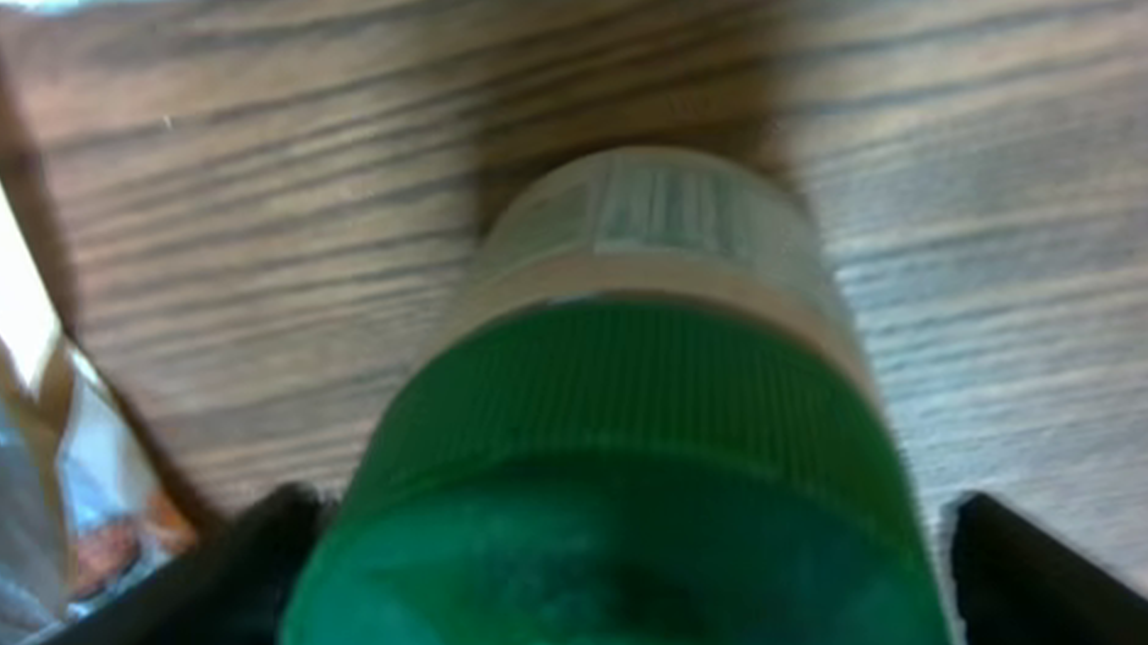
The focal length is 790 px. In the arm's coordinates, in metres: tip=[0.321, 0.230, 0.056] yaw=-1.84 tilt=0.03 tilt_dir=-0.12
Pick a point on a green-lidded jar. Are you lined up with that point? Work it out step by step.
Green-lidded jar: at (628, 519)
Going straight down, the gripper lands at: (660, 293)
Offset right in the image ≈ -0.002 m
Offset up in the image ≈ 0.025 m (as if seen from straight overhead; perspective puts the point's pixel below the landing spot)
Image right, in the arm's axes = (cos(yaw), sin(yaw)) = (cos(-1.84), sin(-1.84)) = (-0.266, -0.964)
Image up, in the arm's axes = (-sin(yaw), cos(yaw)) = (0.964, -0.266)
Move = offset right * image right + offset up * image up = -0.002 * (-0.266, -0.964) + 0.025 * (0.964, -0.266) = (0.025, -0.005) m
New position = tip + move = (0.321, 0.230) + (0.025, -0.005) = (0.346, 0.225) m
Length of the move = sqrt(0.025^2 + (-0.005)^2) = 0.025 m
Lined up (within 0.02 m)? 0.025 >= 0.02, so no
